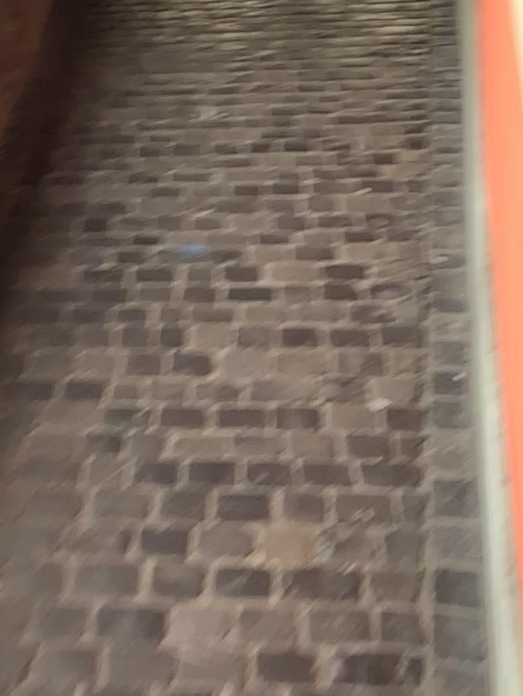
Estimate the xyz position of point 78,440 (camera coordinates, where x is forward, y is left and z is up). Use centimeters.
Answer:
(234, 35, -18)

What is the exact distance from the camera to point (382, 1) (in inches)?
180

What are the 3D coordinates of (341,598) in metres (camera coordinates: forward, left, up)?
(1.98, -0.13, -0.40)

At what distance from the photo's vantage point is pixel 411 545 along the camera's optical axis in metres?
2.09

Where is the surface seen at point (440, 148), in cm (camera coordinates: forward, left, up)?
(343, -49, 55)

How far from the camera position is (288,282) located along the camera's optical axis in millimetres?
2841

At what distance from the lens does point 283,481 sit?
224cm

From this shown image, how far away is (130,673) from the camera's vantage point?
6.08ft

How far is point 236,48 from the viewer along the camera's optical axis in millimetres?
4192

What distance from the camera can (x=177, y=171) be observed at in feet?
11.1

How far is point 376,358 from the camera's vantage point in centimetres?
256

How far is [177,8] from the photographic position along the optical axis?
459cm
